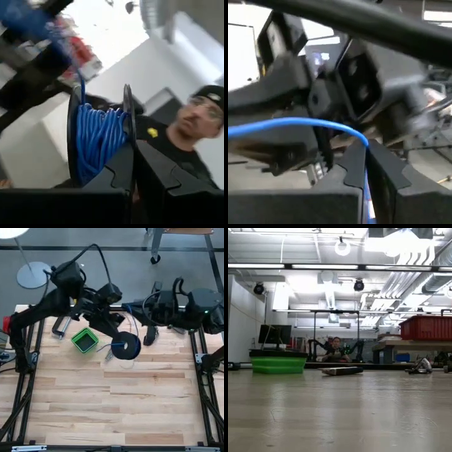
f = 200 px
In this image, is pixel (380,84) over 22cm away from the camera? No.
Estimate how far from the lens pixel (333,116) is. 13.7cm.
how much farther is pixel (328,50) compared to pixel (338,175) 98.2cm.
